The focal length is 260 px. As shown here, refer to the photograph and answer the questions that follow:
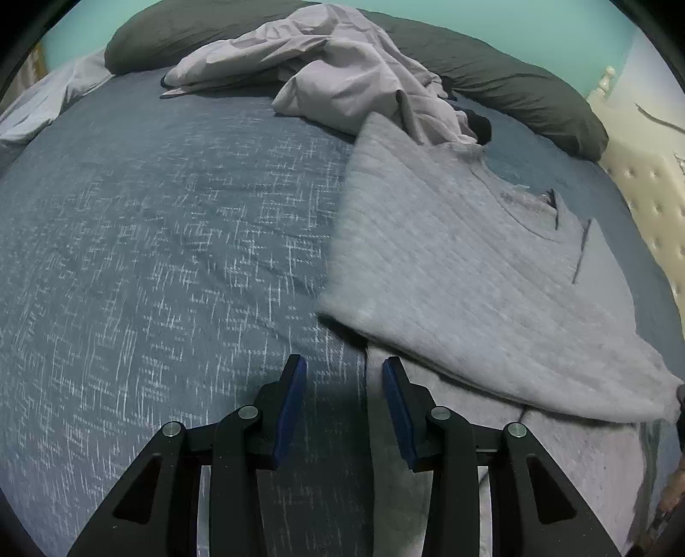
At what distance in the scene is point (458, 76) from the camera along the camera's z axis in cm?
49.7

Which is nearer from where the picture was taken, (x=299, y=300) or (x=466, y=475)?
(x=466, y=475)

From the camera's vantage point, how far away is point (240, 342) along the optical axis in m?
0.140

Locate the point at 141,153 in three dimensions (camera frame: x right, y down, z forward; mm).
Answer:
(-218, -154, 195)

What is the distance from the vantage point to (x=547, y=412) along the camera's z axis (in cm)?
15.2

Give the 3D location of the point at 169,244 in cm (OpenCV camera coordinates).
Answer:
(-12.2, -3.7, 15.6)

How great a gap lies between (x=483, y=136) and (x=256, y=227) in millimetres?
376

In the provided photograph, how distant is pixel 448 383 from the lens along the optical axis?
0.150m

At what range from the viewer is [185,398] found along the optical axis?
11.7cm

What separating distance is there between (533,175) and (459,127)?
0.214m

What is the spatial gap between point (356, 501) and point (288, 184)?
0.225m

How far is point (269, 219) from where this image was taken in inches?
7.25

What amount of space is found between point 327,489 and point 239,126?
0.336 metres

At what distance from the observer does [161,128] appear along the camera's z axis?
222 millimetres

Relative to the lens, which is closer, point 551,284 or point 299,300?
point 299,300

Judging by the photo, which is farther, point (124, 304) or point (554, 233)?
point (554, 233)

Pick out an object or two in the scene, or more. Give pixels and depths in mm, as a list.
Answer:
- bed [171,239]: 158 mm

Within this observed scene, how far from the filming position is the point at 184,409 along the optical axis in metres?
0.115
